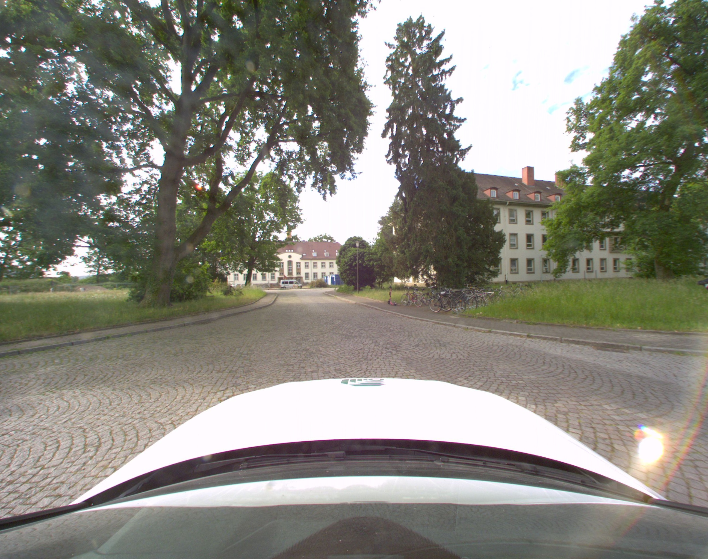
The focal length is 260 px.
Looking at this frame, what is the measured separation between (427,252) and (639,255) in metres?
25.4

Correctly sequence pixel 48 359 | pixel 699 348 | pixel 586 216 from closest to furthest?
pixel 699 348
pixel 48 359
pixel 586 216

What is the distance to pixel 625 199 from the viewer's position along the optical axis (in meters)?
21.9

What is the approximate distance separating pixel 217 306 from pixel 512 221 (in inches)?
1501

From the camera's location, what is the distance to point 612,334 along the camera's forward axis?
22.9 ft

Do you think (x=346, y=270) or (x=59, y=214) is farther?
(x=346, y=270)

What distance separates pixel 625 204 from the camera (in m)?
21.6

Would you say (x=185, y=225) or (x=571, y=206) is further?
(x=571, y=206)

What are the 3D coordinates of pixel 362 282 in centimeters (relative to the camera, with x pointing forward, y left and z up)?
(3060, -38, -53)

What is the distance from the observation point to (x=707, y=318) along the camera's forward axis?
23.5 feet

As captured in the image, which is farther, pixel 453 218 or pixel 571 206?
pixel 571 206

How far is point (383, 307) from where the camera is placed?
49.9 ft

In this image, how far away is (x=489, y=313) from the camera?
33.4 ft

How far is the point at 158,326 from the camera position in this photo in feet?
33.6

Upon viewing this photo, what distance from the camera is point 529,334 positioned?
743cm

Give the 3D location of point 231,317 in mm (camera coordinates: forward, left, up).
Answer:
(13241, 6367, -1923)

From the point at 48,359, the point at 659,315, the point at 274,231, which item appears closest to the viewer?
the point at 48,359

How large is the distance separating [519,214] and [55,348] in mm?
44581

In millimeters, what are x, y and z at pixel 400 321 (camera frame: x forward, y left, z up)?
(10024, -1570, -1626)

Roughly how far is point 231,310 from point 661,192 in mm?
31164

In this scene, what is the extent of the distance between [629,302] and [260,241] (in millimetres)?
34785

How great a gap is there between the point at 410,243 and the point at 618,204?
1776 cm

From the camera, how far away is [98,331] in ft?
30.3
